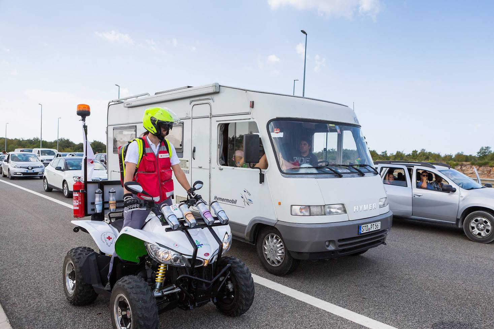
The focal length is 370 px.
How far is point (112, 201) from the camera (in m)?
4.715
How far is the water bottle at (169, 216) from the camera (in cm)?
329.5
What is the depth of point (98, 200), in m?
4.672
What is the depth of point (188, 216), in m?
3.369
